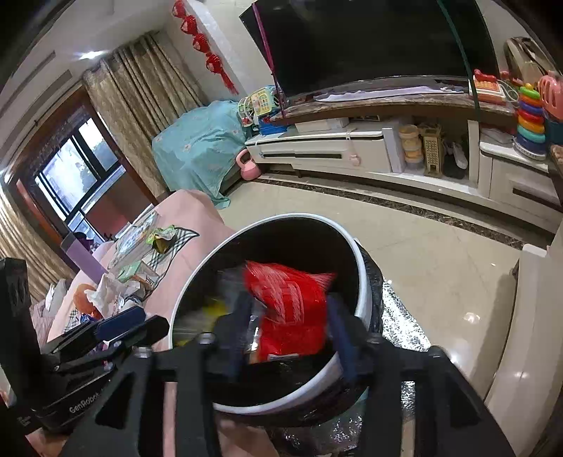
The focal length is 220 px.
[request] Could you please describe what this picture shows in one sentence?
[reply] A gripper camera looks into a round dark bin with a red packet at its opening, in a living room with a cluttered pink-covered surface, a television on a stand and a curtained window.
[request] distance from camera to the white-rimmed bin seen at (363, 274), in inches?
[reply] 5.5
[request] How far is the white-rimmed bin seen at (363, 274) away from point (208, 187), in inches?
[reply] 65.4
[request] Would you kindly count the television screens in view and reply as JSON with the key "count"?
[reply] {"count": 1}
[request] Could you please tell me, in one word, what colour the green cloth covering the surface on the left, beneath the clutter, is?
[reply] Pink
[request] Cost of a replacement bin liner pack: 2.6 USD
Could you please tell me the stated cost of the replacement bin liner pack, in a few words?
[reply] 2.6 USD
